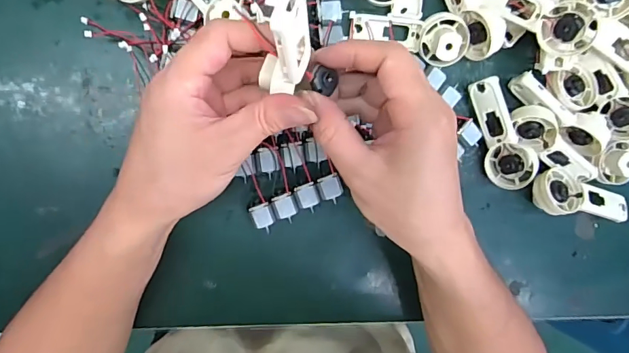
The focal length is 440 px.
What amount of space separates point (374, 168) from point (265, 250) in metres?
0.161

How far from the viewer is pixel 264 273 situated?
14.72 inches

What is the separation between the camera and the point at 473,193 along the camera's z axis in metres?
0.389

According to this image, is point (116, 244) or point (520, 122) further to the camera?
point (520, 122)

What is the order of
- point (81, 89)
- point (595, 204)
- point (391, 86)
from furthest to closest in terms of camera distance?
1. point (595, 204)
2. point (81, 89)
3. point (391, 86)

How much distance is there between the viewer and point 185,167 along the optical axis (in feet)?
0.769

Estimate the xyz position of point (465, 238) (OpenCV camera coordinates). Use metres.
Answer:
(0.092, 0.038, 0.266)

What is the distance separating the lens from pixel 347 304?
38.4 cm

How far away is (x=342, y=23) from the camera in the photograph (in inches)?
13.36

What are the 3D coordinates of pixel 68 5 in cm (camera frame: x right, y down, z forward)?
(-18.2, -12.7, 32.4)

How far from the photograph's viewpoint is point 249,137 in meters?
0.244

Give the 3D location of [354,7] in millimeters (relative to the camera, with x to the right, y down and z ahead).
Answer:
(32, -138, 355)

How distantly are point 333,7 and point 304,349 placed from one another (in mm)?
285

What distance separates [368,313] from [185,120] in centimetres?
24.0

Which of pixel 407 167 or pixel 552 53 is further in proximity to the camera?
pixel 552 53

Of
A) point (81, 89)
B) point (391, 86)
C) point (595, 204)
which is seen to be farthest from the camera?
point (595, 204)

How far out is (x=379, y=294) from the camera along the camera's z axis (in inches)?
14.76

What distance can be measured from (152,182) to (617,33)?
1.162 feet

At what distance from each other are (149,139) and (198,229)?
140mm

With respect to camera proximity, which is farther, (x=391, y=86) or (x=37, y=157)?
(x=37, y=157)

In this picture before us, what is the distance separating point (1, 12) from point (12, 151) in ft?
0.333

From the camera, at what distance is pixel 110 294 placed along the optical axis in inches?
10.68

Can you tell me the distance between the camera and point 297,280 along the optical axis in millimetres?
379
